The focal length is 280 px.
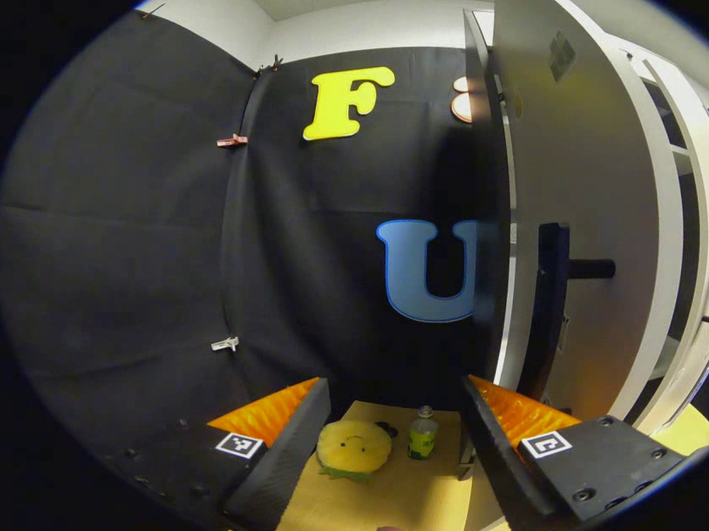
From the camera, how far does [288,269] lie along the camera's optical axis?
809mm

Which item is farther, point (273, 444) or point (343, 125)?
point (343, 125)

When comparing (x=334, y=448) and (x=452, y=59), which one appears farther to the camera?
(x=452, y=59)

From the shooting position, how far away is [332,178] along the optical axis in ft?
2.516

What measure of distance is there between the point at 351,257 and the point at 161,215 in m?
0.558

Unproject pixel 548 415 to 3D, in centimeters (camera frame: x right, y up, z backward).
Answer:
(8.0, -7.7, -7.8)

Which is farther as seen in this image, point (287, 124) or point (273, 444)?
point (287, 124)

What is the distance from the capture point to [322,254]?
0.790m

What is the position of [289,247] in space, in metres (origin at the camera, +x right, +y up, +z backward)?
(-0.199, 0.061, -0.802)

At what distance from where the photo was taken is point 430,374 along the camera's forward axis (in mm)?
748

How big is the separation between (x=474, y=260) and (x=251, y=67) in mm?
1197

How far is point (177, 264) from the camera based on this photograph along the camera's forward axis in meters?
0.630

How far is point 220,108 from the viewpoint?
691 millimetres

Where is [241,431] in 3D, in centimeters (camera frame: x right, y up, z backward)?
(-5.0, -7.8, -8.6)

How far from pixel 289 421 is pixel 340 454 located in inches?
19.69

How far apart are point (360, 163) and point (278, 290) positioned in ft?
1.640

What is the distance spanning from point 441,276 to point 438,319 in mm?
140

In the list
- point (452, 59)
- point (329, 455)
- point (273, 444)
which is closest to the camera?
point (273, 444)

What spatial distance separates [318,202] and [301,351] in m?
0.530

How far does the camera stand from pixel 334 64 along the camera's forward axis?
2.414 ft

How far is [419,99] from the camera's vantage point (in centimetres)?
67.3

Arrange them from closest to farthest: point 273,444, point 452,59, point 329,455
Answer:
point 273,444 < point 329,455 < point 452,59

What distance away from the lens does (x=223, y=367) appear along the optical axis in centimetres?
72.9
